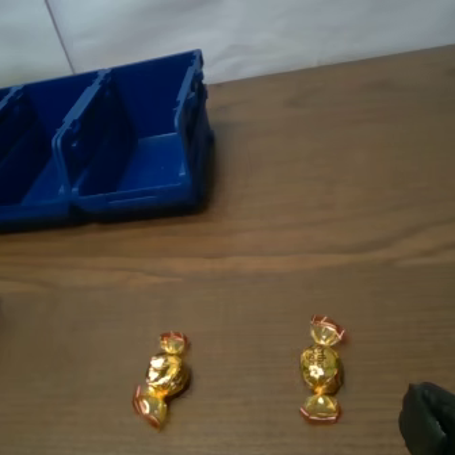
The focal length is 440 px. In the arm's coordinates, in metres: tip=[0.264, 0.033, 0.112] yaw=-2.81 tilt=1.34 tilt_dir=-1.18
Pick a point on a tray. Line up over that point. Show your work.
Tray: pixel (137, 150)
Spot straight below the gripper: below the image
Error right in the image: about -0.105 m
Error up in the image: about 0.358 m
Image right, in the arm's axes = (cos(yaw), sin(yaw)) = (cos(-2.81), sin(-2.81)) = (-0.946, -0.326)
Image up, in the arm's axes = (-sin(yaw), cos(yaw)) = (0.326, -0.946)
Move = error right * image right + error up * image up = -0.105 * (-0.946, -0.326) + 0.358 * (0.326, -0.946) = (0.216, -0.304) m
New position = tip + move = (0.264, 0.033) + (0.216, -0.304) = (0.480, -0.271) m
Length of the move = sqrt(0.216^2 + (-0.304)^2) = 0.373 m
Lined up to begin with (within 0.02 m)? 0.373 >= 0.02, so no
